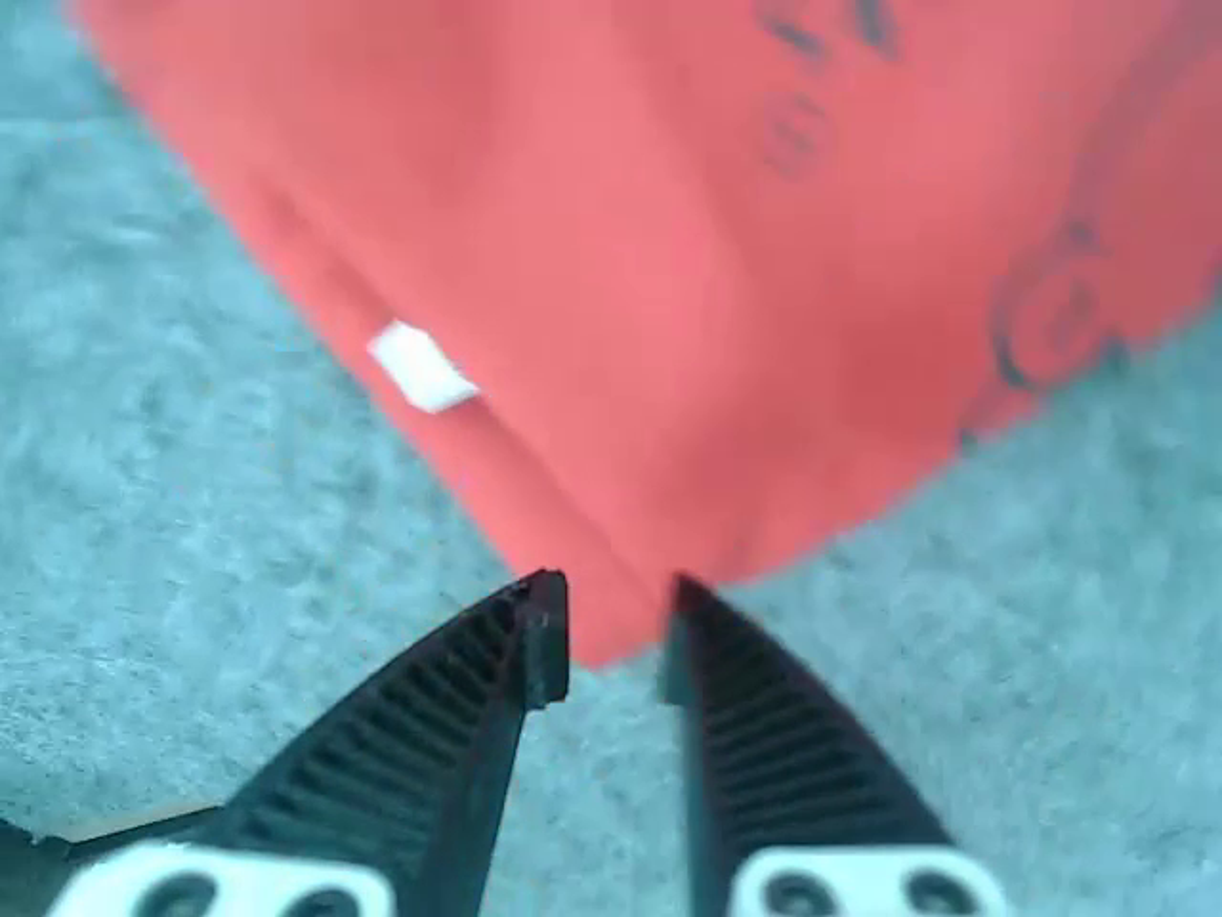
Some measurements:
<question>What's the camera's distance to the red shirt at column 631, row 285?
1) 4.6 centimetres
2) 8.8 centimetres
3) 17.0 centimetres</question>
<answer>3)</answer>
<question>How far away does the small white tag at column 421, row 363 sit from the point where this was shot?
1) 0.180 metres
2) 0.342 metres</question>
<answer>1)</answer>
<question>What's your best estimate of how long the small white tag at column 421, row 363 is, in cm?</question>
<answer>2.1 centimetres</answer>
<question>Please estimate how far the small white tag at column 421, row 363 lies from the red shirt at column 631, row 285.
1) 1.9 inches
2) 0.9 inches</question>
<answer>1)</answer>
